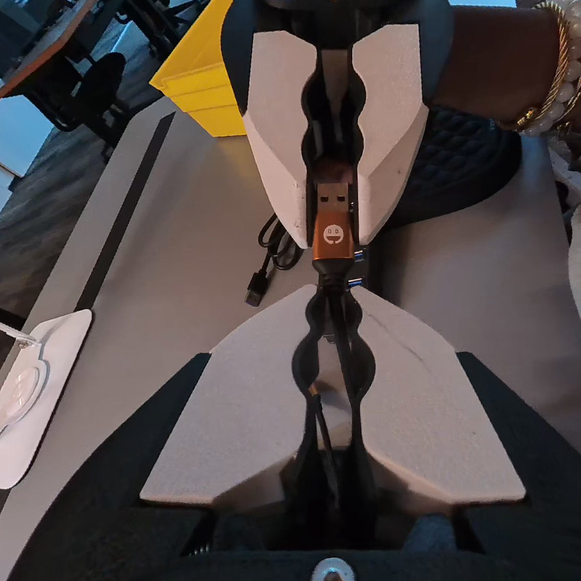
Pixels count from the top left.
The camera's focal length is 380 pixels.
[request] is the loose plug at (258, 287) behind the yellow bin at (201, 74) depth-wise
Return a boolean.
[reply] False
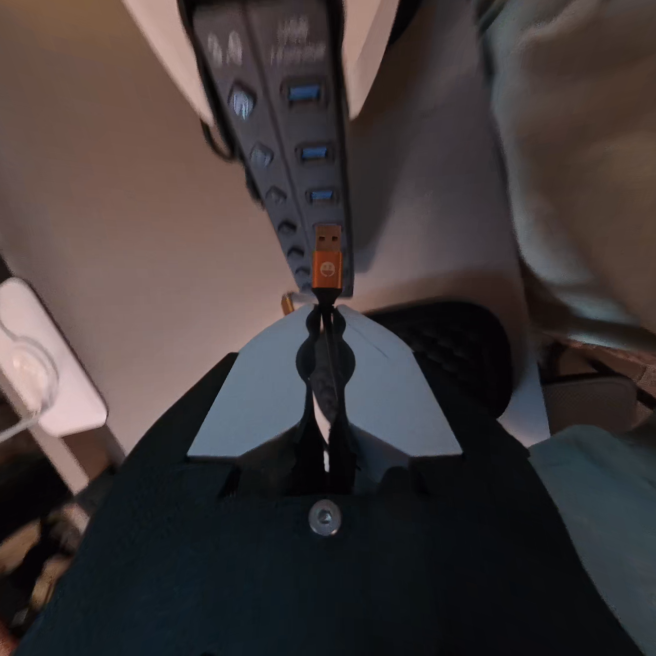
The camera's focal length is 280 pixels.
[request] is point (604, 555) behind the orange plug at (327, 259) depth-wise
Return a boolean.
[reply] True
